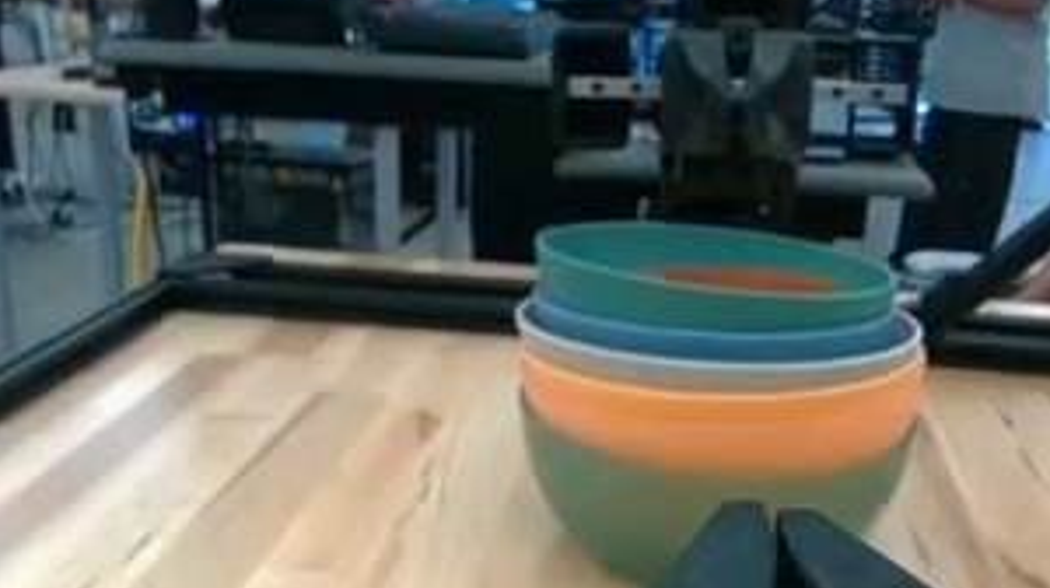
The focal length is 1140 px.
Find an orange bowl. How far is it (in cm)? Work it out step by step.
Pixel: (799, 432)
Edge pixels: (536, 409), (914, 416)
Size in pixels = sqrt((914 - 536)^2 + (416 - 409)^2) = 378 px
Real size ≈ 14.9 cm
Depth = focal length * real size / size in pixels = 1140 * 14.9 / 378 = 44.9 cm
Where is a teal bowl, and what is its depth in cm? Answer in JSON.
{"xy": [631, 509], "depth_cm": 43.4}
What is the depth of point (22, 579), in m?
0.444
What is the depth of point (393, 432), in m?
0.603
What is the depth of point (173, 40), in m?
1.114
